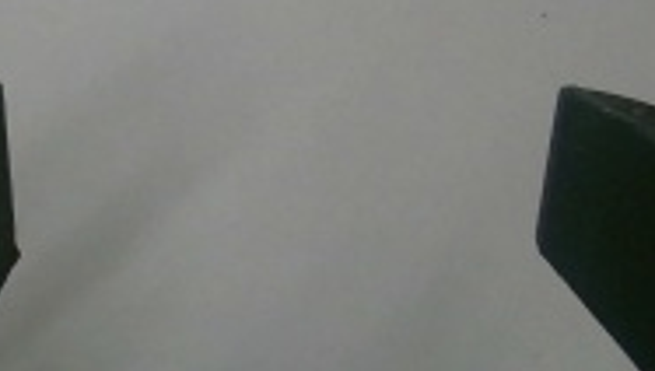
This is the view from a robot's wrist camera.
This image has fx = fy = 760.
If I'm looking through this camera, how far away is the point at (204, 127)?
17.0 centimetres
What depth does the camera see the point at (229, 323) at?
15.9 centimetres
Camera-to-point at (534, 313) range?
19.4 centimetres
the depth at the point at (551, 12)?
23.2 centimetres
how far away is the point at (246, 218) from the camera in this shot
16.8 centimetres
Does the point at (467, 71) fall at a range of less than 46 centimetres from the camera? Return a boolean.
true
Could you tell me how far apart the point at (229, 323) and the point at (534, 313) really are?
7.7 centimetres
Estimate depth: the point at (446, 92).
20.5 centimetres
